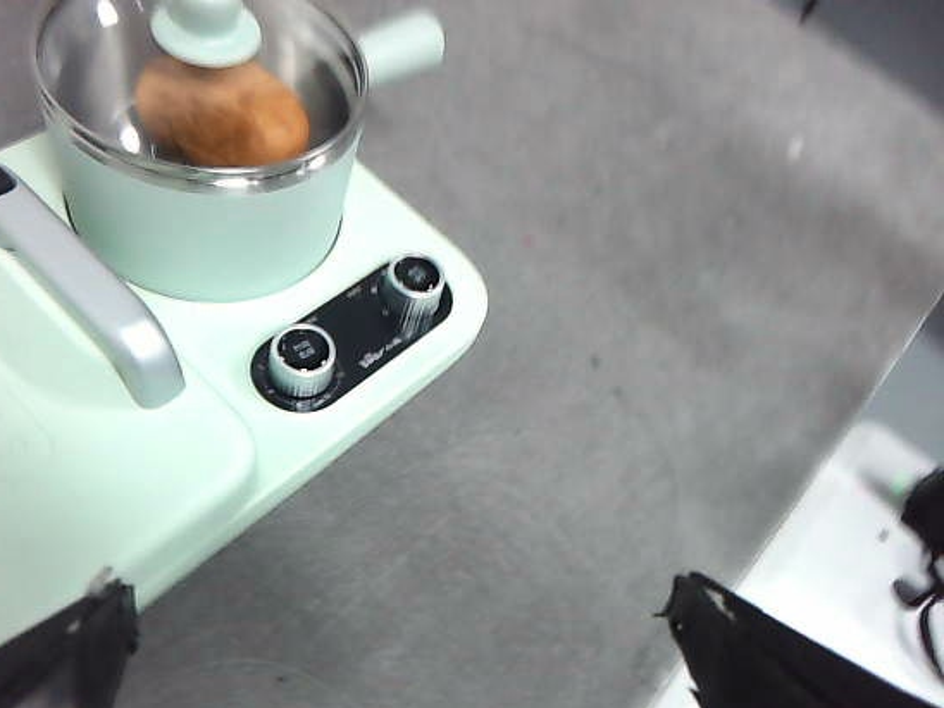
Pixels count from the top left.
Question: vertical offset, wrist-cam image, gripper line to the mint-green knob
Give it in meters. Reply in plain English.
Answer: Jog 0.11 metres up.

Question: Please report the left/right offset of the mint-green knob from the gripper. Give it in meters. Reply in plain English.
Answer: My estimate is 0.09 metres to the left.

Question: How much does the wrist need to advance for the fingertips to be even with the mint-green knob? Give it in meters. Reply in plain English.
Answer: Approximately 0.29 metres.

